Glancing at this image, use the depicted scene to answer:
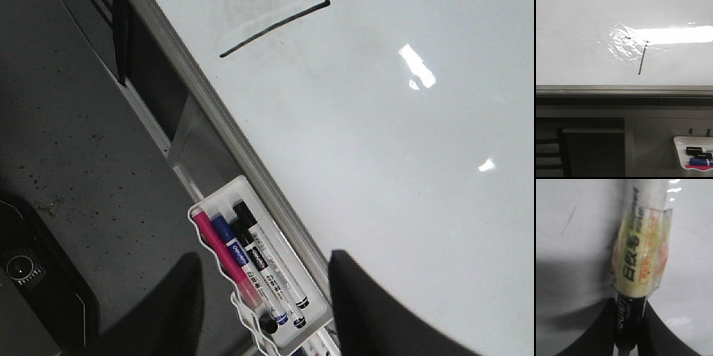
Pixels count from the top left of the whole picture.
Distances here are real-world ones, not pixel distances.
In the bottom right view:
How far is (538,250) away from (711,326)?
137mm

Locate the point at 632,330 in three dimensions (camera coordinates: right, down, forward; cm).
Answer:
(0.4, 3.2, 9.4)

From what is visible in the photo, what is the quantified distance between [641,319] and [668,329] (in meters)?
0.015

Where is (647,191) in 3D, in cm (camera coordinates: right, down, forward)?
(0.8, -2.8, 6.5)

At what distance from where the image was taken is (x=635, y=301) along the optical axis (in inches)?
3.38

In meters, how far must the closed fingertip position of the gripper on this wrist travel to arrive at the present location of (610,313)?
0.028

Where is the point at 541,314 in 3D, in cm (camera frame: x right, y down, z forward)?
(-5.1, 2.8, 11.4)

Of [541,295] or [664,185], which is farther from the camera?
[541,295]

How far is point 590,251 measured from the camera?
0.325 feet

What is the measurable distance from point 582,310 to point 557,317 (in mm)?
16

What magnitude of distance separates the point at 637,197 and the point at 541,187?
0.154ft

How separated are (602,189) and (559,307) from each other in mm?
73

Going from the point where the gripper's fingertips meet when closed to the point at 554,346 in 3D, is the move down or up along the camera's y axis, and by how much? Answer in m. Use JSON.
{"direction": "down", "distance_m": 0.025}

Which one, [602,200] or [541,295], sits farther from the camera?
[541,295]

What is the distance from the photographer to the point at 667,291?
0.123m

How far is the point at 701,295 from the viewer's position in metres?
0.129

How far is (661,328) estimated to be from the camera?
0.081 m

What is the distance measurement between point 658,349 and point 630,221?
0.159 ft

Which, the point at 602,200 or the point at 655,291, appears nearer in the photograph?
the point at 602,200

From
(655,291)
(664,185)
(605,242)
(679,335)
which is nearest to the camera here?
(664,185)

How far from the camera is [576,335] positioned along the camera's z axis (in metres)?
0.126

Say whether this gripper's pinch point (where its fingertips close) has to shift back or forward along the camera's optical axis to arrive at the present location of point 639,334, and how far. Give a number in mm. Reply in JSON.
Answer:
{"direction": "back", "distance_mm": 21}

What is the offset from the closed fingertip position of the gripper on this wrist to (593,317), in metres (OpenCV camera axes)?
(-0.022, 0.004, 0.002)

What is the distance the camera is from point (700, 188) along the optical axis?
0.303ft

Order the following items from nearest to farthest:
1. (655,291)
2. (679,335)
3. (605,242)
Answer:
(605,242) < (655,291) < (679,335)

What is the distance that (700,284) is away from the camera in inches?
4.88

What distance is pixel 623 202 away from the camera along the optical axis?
9.0 centimetres
